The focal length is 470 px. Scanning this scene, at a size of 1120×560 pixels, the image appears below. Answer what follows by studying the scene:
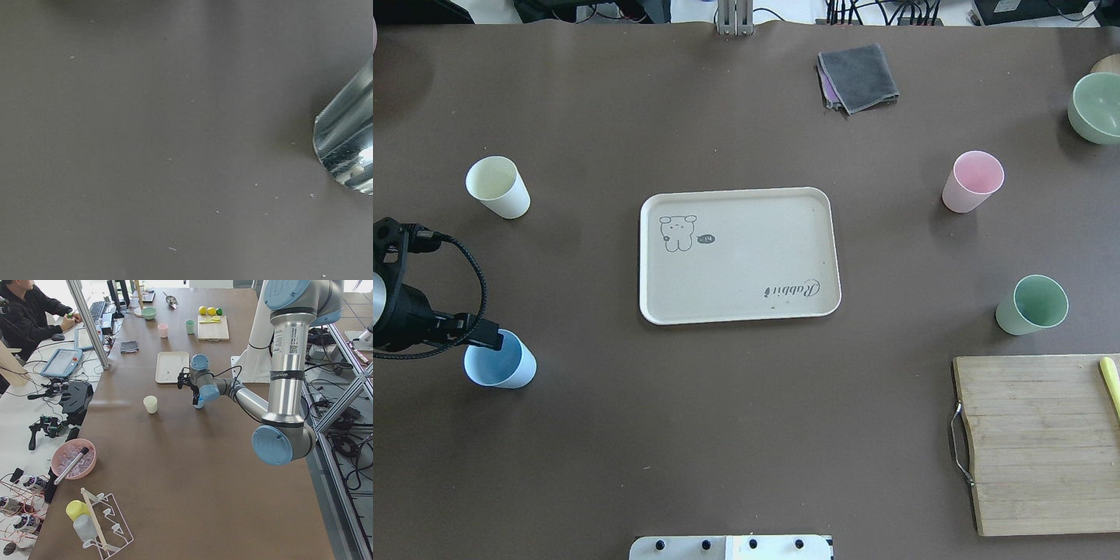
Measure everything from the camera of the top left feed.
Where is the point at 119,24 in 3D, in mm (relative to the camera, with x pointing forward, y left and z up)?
(397, 53, 93)

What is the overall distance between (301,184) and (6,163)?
241mm

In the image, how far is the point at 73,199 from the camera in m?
0.392

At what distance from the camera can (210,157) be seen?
375mm

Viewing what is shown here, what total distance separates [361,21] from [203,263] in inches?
8.88

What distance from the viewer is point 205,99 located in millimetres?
379

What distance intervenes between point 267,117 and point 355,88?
2.80 inches

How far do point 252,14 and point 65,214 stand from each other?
220 millimetres

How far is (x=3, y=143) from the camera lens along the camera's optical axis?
40.6cm

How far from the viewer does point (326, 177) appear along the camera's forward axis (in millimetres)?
358

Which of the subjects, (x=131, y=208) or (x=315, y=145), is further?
(x=131, y=208)

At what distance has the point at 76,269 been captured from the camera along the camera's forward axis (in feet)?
1.268

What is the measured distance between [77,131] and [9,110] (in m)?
0.060

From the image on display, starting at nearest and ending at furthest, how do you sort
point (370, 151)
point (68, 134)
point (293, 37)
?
point (370, 151)
point (293, 37)
point (68, 134)

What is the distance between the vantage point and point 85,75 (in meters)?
0.398

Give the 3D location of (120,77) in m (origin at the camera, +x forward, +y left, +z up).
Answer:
(0.393, 0.053, 0.050)

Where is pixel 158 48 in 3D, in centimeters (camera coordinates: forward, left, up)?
(38.9, 2.2, 7.3)

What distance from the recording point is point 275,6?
0.375 meters

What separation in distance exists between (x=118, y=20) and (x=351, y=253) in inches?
10.32

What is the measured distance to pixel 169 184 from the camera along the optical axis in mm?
379

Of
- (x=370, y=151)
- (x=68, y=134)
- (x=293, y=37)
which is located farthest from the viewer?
(x=68, y=134)

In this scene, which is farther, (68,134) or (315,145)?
(68,134)

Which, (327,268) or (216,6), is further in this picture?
(216,6)
